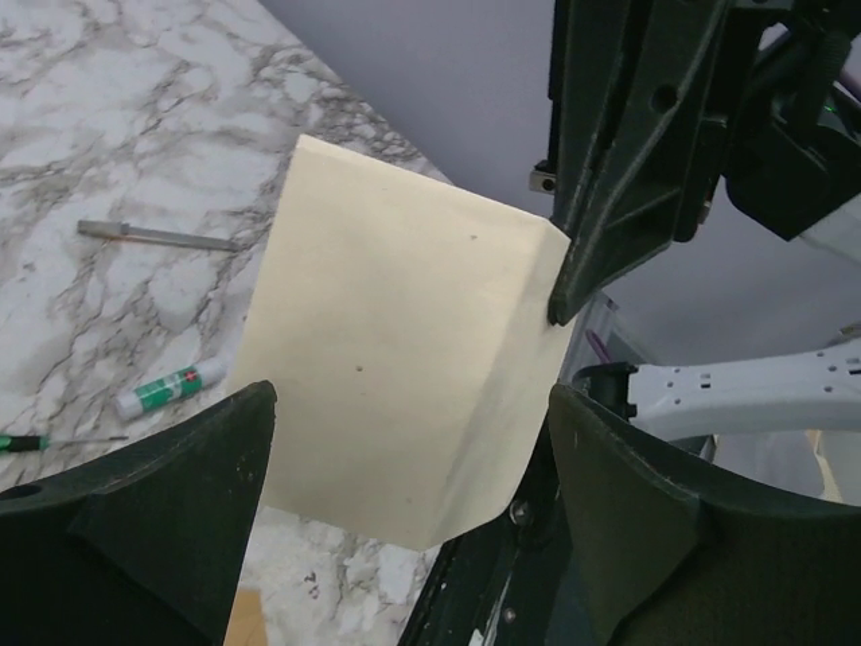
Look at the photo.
The forward offset of the green glue stick at column 180, row 384 from the gripper's fingertips along the gripper's axis is 15 centimetres.
Measured along the approach axis, the fingertips are short of the grey pen at column 100, row 229 by 27 centimetres.
Looking down the gripper's axis, the fingertips are behind the screwdriver at column 10, row 443 by 8 centimetres.
